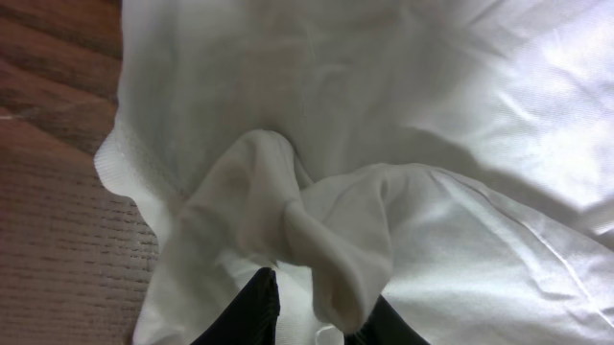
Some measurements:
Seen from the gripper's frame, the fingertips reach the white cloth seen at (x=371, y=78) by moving 2.1cm right, 5.5cm up and 3.4cm forward.
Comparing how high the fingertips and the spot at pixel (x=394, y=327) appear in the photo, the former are higher.
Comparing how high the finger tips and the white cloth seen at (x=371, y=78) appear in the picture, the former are lower.
